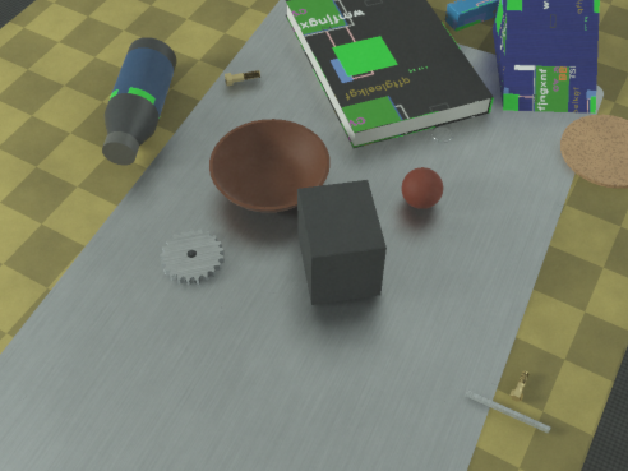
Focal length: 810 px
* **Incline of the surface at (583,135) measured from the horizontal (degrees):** 0°
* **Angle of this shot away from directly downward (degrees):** 36°
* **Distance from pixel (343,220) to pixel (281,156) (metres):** 0.144 m
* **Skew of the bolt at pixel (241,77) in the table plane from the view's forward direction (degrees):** 75°
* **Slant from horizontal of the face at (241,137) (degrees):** 59°
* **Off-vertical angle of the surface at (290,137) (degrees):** 35°
